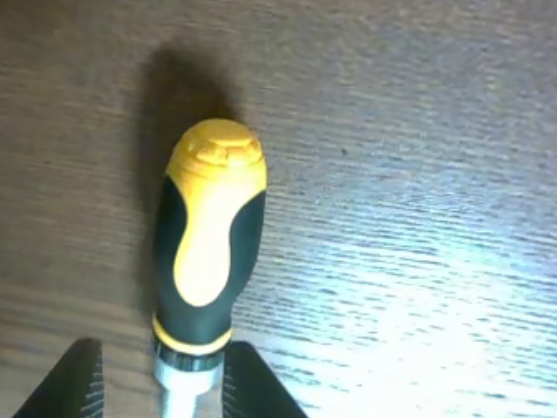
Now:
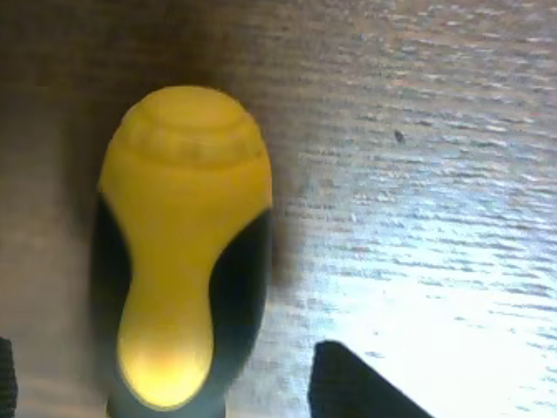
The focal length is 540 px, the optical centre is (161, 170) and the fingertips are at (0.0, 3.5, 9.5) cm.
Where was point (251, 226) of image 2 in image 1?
[254, 202]
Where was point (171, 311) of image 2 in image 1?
[207, 248]
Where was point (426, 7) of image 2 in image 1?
[361, 76]
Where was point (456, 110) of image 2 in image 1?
[379, 137]
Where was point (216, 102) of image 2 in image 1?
[237, 130]
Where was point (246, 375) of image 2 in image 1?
[244, 303]
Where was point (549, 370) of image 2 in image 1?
[438, 304]
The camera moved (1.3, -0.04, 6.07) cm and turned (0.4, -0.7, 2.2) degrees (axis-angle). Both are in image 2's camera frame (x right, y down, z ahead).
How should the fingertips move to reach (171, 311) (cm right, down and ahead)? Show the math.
Match in image 1: (207, 248)
Lens distortion: small
With the camera's turn undone = (207, 248) rotated by (-0.4, 0.7, -2.2) degrees = (217, 250)
Parallax in y = 250 - 311 = -61 px
Pixels from centre = 250 - 170 = 80 px
Depth = (focal length · move down - pixels from centre · move ahead) / parallax = (540 · (-0.04) - 80 · 6.07) / (-61) = (-21.6 - 485.6) / (-61) = -507.2 / (-61) = 8.3 cm
Right of the camera = (x - centre x) · depth / focal length = (171 - 161) · 8.3 / 540 = 0.2 cm
Down from the camera = (y - centre y) · depth / focal length = (311 - 170) · 8.3 / 540 = 2.2 cm
From the fingertips = (right, down, depth) - fingertips = (0.2, 2.2, 8.3) - (0.0, 3.5, 9.5) = (0.2, -1.3, -1.2) cm
Would the fingertips close on that exact spot? maybe
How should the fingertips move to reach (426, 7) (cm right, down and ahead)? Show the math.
Match in image 1: (361, 76)
Lens distortion: small
With the camera's turn undone = (361, 76) rotated by (-0.4, 0.7, -2.2) degrees = (365, 72)
Parallax in y = 72 - 7 = 65 px
Pixels from centre = 72 - 170 = -98 px
Depth = (focal length · move down - pixels from centre · move ahead) / parallax = (540 · (-0.04) - (-98) · 6.07) / 65 = (-21.6 - (-594.86)) / 65 = 573.26 / 65 = 8.8 cm
Right of the camera = (x - centre x) · depth / focal length = (426 - 161) · 8.8 / 540 = 4.3 cm
Down from the camera = (y - centre y) · depth / focal length = (7 - 170) · 8.8 / 540 = -2.7 cm
From the fingertips = (right, down, depth) - fingertips = (4.3, -2.7, 8.8) - (0.0, 3.5, 9.5) = (4.3, -6.2, -0.7) cm
Would the fingertips close on that exact spot? no
